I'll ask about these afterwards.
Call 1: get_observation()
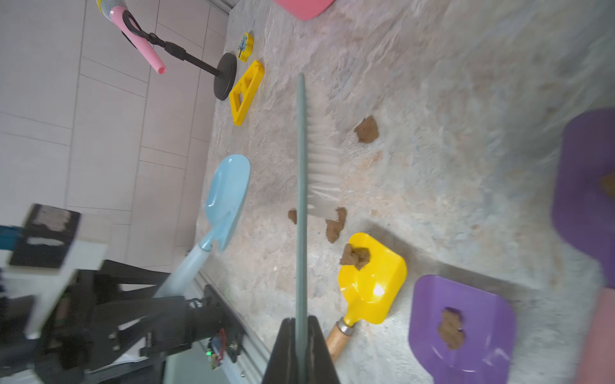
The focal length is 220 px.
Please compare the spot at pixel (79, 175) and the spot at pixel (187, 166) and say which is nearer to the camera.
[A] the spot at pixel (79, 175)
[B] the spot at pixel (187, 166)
A
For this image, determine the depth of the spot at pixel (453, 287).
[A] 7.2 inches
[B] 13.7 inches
A
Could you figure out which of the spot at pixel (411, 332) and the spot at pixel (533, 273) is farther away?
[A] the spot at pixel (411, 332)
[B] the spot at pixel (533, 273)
A
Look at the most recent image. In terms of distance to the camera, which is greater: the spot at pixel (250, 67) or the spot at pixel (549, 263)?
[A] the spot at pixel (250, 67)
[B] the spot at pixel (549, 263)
A
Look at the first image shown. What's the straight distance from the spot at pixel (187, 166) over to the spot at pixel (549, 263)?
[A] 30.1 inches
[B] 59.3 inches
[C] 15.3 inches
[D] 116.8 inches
A
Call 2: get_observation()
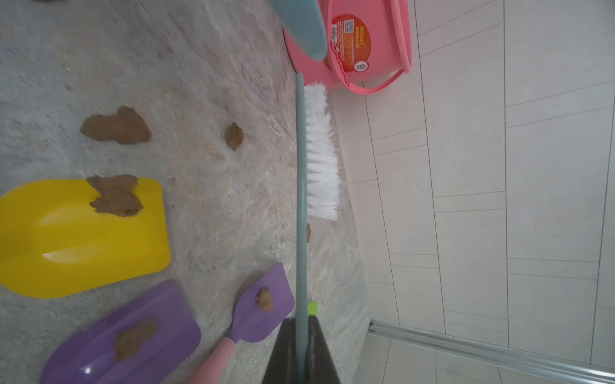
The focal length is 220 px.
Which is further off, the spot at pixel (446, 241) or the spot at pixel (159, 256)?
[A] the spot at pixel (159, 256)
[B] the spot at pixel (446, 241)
B
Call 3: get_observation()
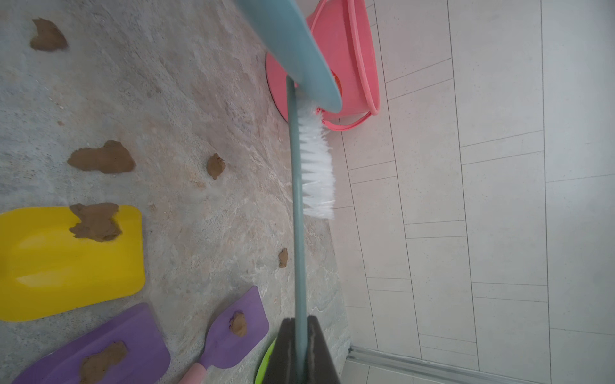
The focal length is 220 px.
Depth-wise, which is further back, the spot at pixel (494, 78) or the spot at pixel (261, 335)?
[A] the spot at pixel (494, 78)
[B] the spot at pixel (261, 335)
A
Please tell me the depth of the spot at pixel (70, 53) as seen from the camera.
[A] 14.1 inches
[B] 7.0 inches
B
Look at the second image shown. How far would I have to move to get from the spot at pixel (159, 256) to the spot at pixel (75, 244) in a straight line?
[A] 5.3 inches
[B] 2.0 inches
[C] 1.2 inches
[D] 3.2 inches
B
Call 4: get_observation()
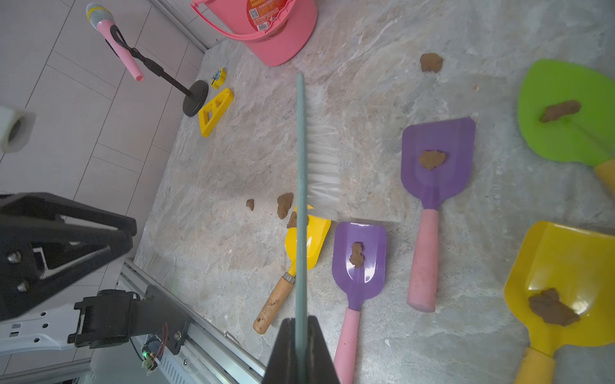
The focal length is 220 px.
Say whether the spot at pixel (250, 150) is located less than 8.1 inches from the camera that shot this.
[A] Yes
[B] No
B
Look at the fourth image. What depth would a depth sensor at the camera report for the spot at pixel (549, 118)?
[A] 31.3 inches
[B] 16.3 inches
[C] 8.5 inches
C
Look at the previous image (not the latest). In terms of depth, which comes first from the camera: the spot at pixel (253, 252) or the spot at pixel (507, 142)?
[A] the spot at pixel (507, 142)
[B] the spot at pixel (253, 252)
B
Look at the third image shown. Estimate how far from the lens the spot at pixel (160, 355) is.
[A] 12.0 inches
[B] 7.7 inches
B
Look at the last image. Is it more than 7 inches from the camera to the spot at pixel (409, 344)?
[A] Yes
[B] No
A
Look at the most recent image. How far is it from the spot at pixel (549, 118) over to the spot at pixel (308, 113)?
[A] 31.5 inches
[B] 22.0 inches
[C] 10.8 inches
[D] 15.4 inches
C
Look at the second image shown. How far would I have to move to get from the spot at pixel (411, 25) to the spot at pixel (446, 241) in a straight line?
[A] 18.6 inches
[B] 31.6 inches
A
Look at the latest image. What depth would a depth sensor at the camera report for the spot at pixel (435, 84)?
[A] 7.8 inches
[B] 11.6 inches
B
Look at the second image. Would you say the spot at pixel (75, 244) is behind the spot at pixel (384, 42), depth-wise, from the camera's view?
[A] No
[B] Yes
A
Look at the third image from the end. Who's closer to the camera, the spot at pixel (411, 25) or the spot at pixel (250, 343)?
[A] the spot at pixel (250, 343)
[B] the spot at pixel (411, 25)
A
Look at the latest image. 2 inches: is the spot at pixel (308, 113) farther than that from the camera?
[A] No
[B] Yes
B
